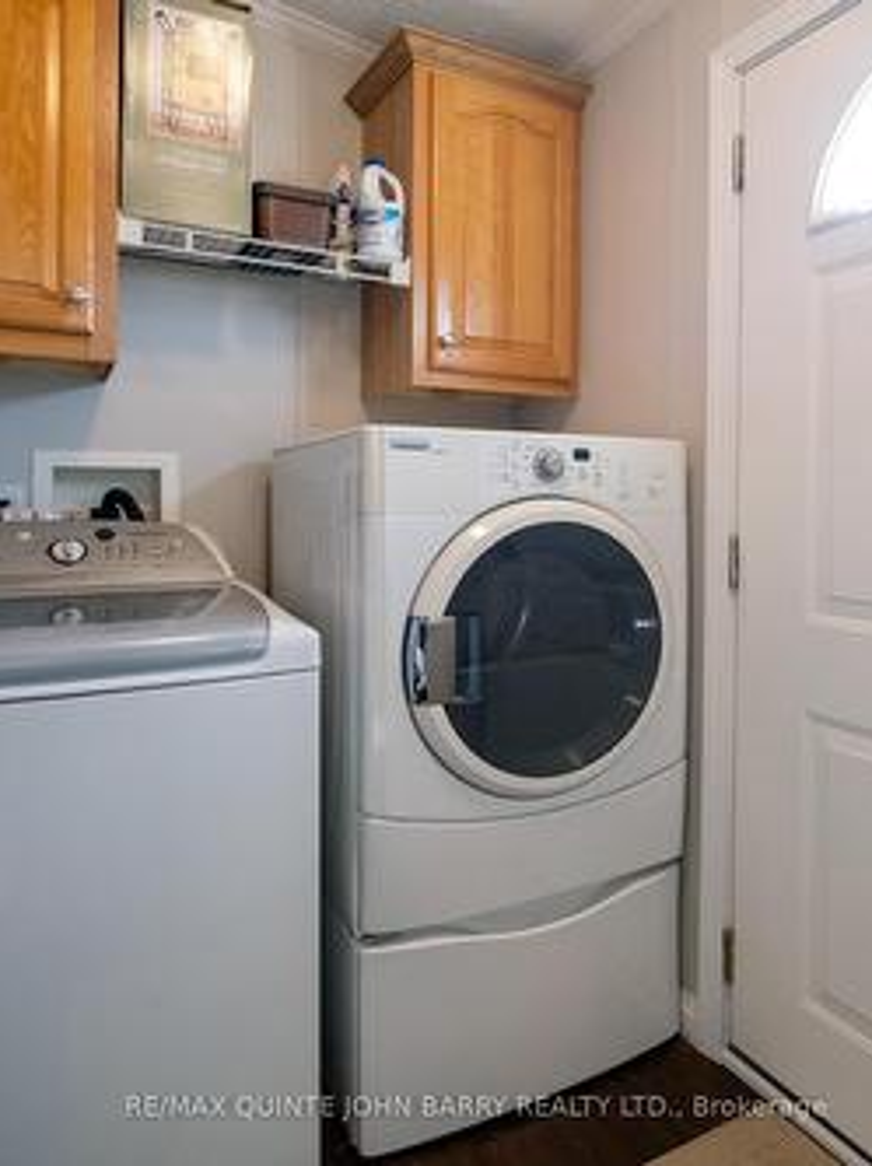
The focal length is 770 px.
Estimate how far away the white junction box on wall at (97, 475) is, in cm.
175.1
